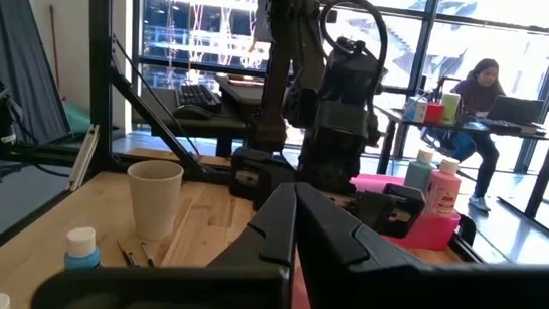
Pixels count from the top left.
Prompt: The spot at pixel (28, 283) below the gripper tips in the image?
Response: yes

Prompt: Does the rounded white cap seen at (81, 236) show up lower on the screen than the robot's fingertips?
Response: yes

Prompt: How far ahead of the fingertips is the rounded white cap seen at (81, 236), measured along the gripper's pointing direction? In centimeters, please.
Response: 18.5

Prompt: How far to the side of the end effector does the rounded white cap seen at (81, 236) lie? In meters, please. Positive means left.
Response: +0.205

